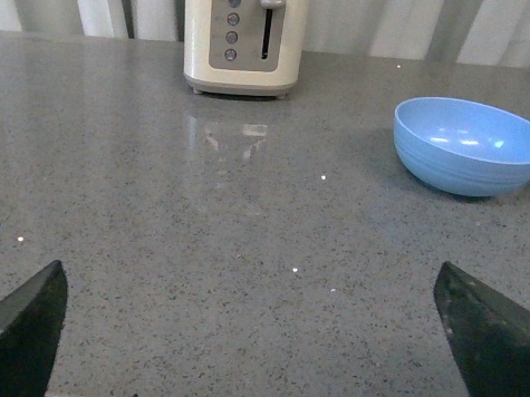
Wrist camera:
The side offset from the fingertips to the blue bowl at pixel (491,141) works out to 28 cm to the right.
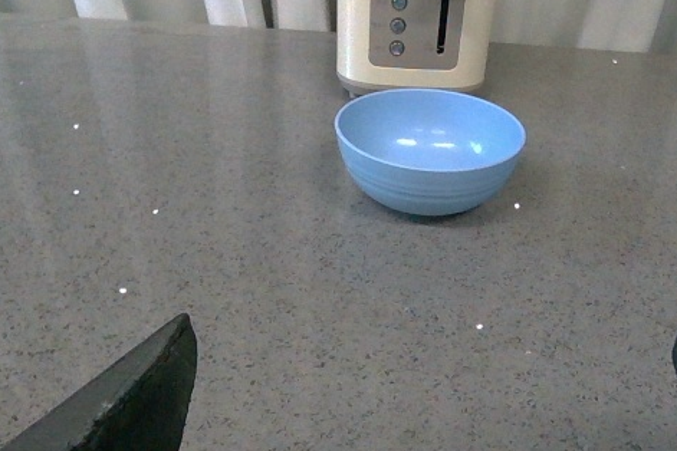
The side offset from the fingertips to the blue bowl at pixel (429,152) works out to 4 cm to the right.
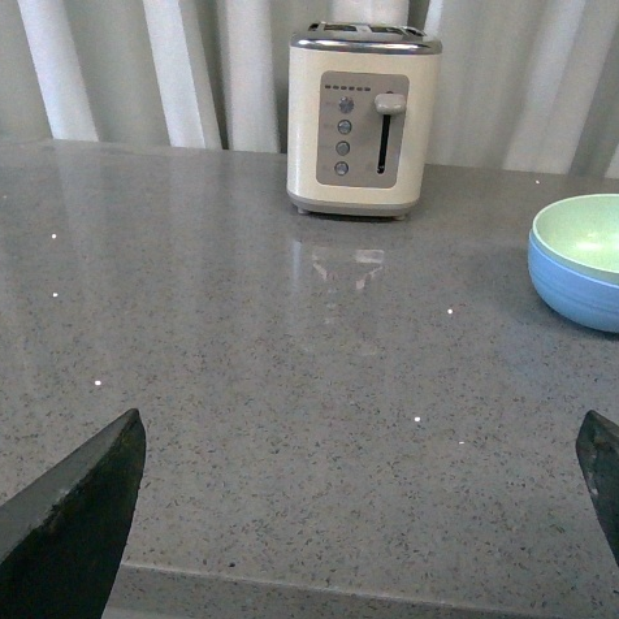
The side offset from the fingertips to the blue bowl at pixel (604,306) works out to 21 cm to the right.
